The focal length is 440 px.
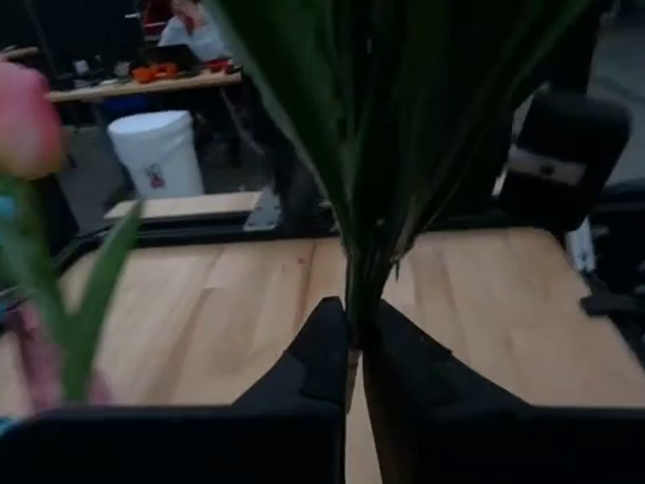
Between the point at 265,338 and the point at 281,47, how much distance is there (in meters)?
0.458

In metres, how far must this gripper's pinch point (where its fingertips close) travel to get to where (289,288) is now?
0.470

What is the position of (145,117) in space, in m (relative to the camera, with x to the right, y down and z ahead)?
(-1.059, -0.744, 2.601)

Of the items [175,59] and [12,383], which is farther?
[175,59]

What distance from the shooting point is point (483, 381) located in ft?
0.218

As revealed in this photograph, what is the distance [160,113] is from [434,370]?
285.9 centimetres

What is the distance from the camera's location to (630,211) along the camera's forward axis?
602 mm

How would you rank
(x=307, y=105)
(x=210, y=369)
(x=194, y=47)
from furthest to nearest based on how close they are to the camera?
(x=194, y=47) → (x=210, y=369) → (x=307, y=105)

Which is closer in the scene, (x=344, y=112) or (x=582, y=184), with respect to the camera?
(x=344, y=112)

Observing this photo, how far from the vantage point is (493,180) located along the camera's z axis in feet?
0.642

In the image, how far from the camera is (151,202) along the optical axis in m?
0.855

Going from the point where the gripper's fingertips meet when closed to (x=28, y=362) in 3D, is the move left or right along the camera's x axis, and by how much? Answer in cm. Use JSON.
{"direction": "left", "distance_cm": 27.3}

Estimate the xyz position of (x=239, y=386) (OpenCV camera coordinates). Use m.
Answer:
(-0.084, 0.147, 0.441)

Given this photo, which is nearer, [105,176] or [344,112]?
[344,112]

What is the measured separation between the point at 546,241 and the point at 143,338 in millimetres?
541

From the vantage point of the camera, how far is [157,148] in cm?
250.1

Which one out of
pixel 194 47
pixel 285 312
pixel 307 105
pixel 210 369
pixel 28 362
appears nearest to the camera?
pixel 307 105

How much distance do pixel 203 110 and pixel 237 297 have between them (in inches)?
108.91

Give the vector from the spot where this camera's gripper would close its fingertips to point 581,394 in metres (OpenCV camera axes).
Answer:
(0.221, 0.116, 0.276)

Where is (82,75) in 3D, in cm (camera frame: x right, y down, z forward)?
(-170.1, -117.7, 306.7)

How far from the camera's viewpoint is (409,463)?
0.069 m

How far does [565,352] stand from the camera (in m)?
0.427

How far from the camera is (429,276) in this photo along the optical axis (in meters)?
0.560

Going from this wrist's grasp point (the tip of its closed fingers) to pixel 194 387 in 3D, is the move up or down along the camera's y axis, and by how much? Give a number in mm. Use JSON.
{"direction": "down", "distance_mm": 131}

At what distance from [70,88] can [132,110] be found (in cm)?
44.8

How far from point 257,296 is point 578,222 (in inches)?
16.97

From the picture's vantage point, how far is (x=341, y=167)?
0.081 metres
